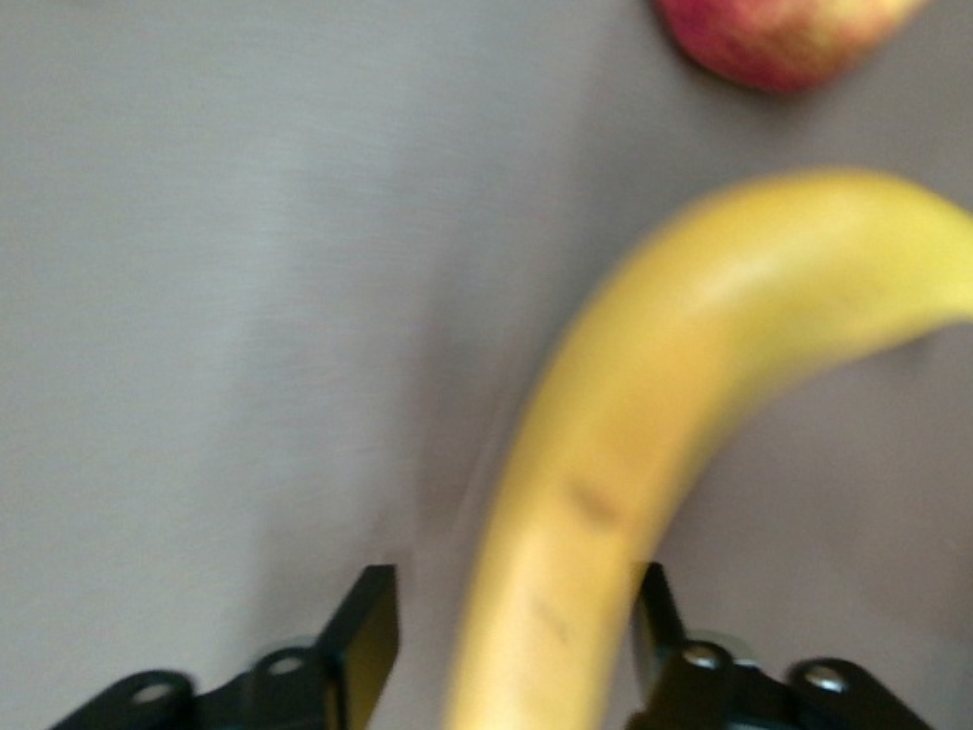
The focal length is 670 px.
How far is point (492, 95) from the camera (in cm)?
16.6
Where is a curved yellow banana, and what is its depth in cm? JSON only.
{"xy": [784, 276], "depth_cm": 11.5}
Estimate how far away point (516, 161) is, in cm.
16.8
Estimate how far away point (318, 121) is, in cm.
15.9
